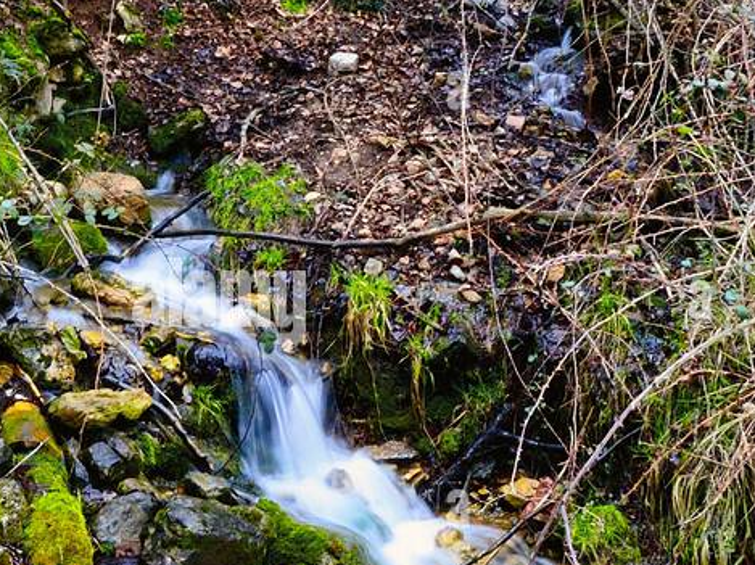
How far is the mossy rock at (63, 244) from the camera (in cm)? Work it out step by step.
Endpoints: (28, 244), (107, 244)
Actual span ≈ 37.1 cm
Apparent span = 107 − 28 = 79 px
Focal length ≈ 1130 px
Depth = focal length × actual span ÷ apparent span = 1130 × 37.1 ÷ 79 = 530.7 cm
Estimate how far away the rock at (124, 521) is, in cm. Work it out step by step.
Endpoints: (131, 491), (131, 559)
Actual span ≈ 25.4 cm
Apparent span = 559 − 491 = 68 px
Depth = focal length × actual span ÷ apparent span = 1130 × 25.4 ÷ 68 = 422.1 cm
